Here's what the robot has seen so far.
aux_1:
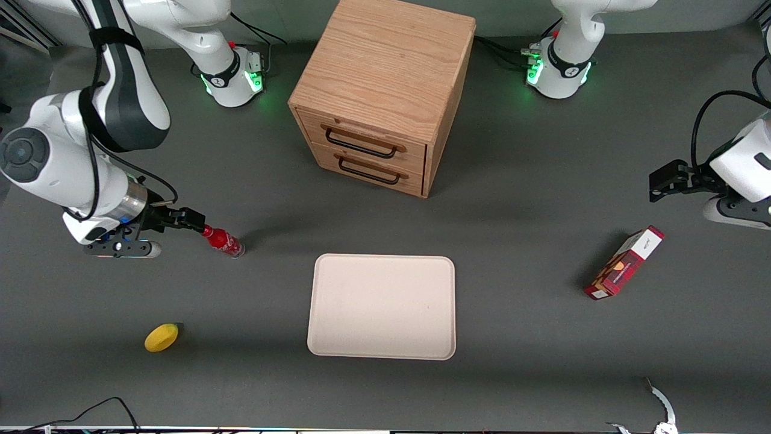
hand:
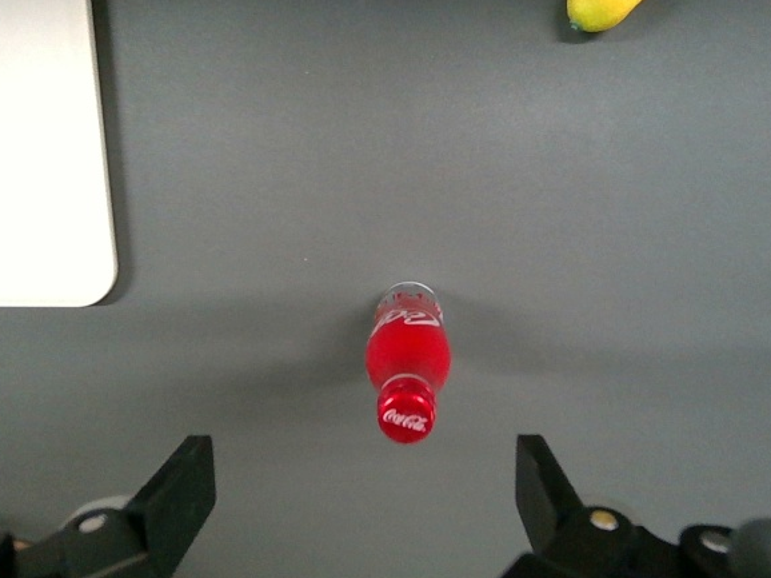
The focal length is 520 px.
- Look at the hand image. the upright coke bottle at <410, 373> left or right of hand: Right.
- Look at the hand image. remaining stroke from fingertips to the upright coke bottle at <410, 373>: 3.7 in.
